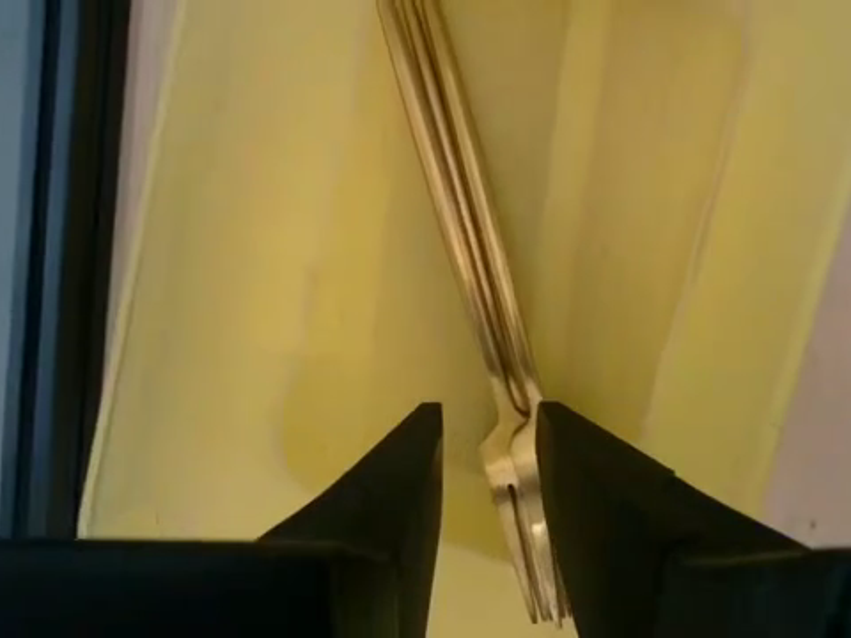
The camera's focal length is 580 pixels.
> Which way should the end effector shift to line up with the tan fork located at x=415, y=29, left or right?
Left
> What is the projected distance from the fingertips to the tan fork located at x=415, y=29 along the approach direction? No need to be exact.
Approximately 3 inches
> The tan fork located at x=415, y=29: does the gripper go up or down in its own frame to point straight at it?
Up
